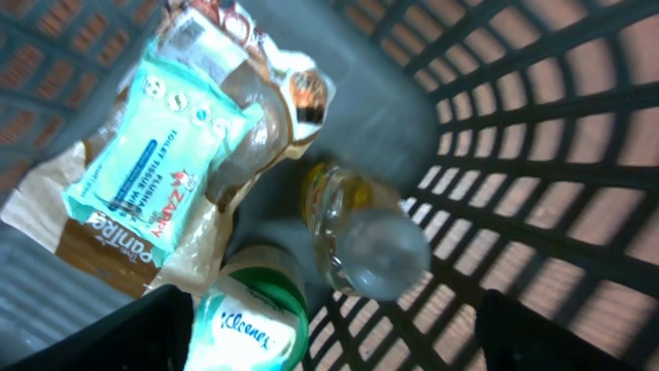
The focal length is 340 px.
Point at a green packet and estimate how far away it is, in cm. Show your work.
Pixel: (183, 128)
Edges: (118, 221), (207, 78)
Span in the image = √((207 - 118)² + (221 - 78)²) = 168 px
Actual span ≈ 10.2 cm
Depth = focal length × actual span / span in the image = 340 × 10.2 / 168 = 20.6 cm
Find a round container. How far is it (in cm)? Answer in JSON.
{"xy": [262, 266], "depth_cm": 21.3}
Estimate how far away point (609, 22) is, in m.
0.13
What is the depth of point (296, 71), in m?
0.24
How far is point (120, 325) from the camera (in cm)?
6.9
